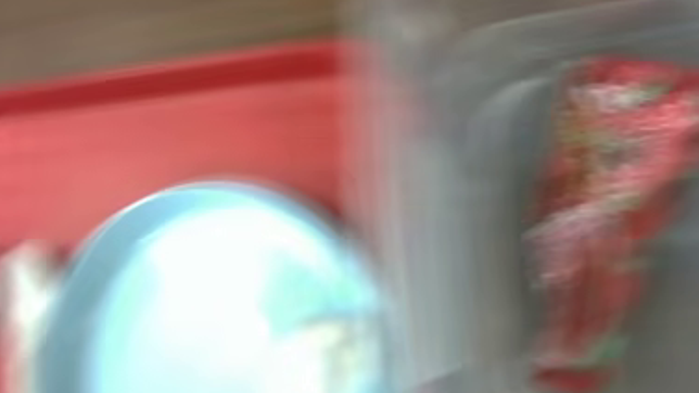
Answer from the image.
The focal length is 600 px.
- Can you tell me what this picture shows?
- It's a very blurry close-up with a round, shiny object at the bottom, a flat area beside a grey section, and a mottled, multicoloured item on the right.
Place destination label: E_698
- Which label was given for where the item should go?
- The destination label is E_698.
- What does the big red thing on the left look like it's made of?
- Possibly plastic, but the blur makes it uncertain.
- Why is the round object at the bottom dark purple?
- It's actually pale blue and white.
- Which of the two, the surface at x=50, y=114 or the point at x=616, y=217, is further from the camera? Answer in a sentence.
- Seen from the camera, of the surface at x=50, y=114 and the point at x=616, y=217 the further one is the surface at x=50, y=114.
